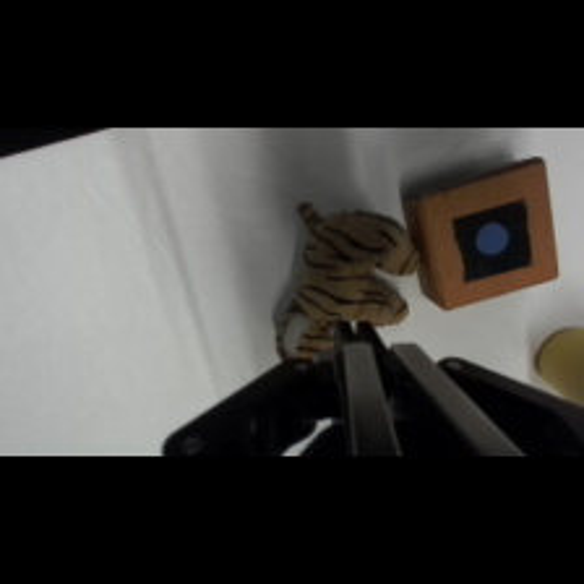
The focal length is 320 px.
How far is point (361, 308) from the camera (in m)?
0.222
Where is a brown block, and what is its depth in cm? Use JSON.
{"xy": [481, 233], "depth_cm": 22.7}
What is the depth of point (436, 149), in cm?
25.0
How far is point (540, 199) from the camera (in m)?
0.222
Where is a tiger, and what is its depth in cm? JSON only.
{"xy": [342, 280], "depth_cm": 21.9}
